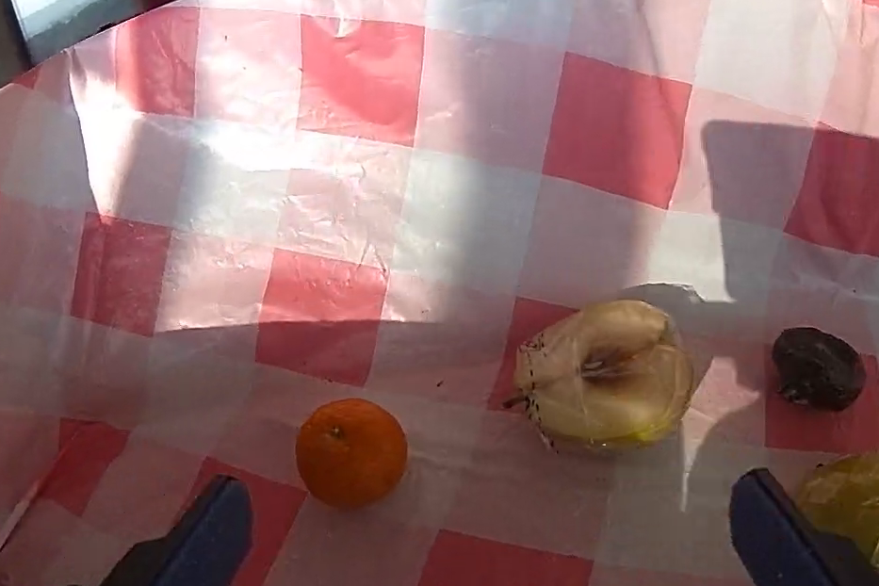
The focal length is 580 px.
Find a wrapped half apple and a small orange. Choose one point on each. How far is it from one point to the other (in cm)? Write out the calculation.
Wrapped half apple: at (606, 386), depth ≈ 19.9 cm
Small orange: at (350, 453), depth ≈ 19.6 cm
Difference across the image ≈ 9.2 cm
Depth difference = 19.9 - 19.6 = 0.3 cm
Total distance = sqrt(difference across the image^2 + depth difference^2) = sqrt(9.2^2 + 0.3^2) = 9.2 cm
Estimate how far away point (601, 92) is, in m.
0.22
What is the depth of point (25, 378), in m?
0.23
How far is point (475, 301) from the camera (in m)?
0.26
